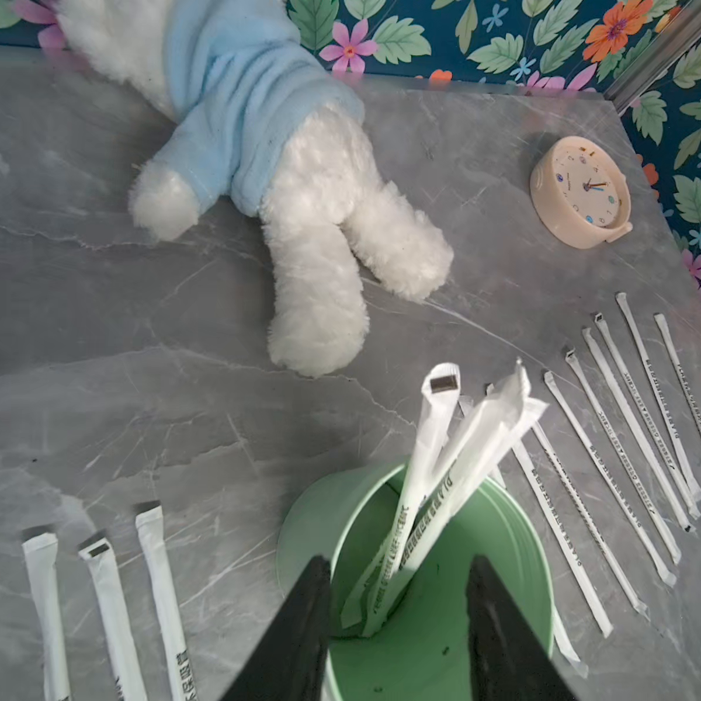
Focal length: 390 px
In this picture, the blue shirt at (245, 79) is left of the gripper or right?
Left, judging by the image.
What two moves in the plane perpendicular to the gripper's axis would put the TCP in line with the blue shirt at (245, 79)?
The gripper should go 4.0in left and 4.8in up.
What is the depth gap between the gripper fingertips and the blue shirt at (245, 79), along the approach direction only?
About 9.3in.
